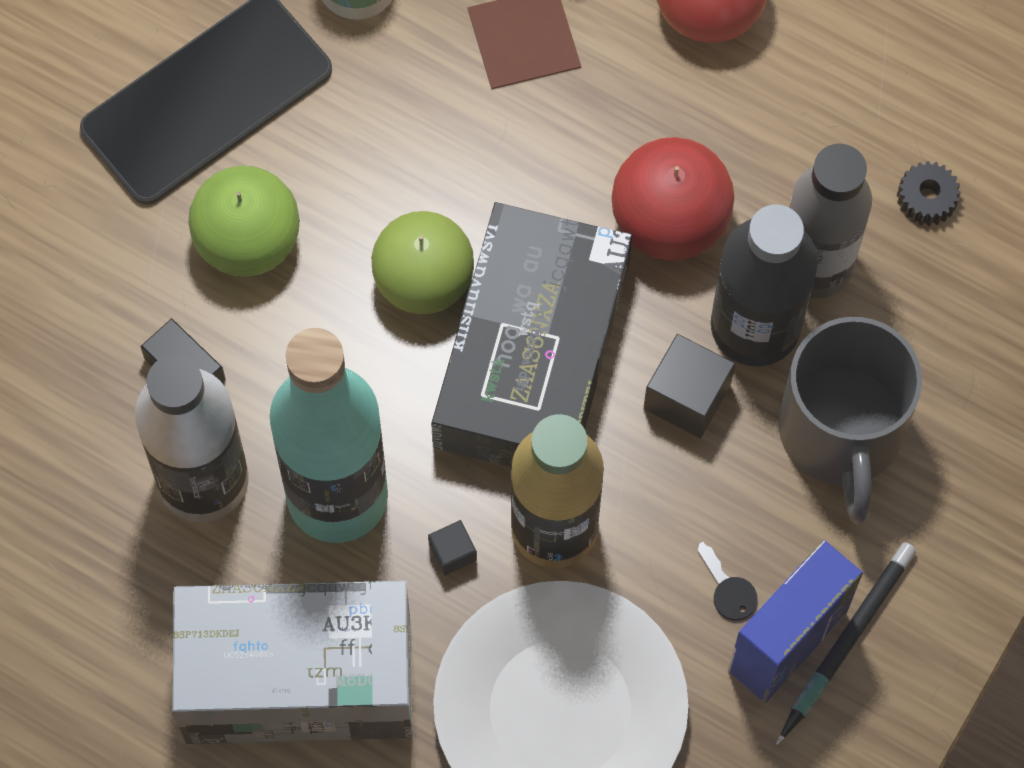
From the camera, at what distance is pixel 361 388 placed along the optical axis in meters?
1.61

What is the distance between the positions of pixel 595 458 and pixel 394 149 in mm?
294

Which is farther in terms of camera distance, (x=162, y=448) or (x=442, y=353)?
(x=442, y=353)

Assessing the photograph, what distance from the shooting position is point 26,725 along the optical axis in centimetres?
171.3

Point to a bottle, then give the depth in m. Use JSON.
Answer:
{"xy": [556, 493], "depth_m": 1.635}

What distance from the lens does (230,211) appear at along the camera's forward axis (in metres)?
1.76

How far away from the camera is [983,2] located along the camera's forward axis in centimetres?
187.6

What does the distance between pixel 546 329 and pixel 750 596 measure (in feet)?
0.64

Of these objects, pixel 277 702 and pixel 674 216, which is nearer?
pixel 277 702

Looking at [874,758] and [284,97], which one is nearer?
[874,758]

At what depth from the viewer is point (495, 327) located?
1751 mm

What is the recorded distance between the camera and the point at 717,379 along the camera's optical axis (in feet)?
5.73

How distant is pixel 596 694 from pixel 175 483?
0.27 meters

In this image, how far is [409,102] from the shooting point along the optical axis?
185.1 centimetres

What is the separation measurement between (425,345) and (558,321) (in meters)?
0.09

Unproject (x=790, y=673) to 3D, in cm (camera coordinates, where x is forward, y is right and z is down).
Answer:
(171.5, 16.0, 16.6)

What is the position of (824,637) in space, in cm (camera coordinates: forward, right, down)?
(172.8, 18.1, 14.7)

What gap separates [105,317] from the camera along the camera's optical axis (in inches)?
70.87
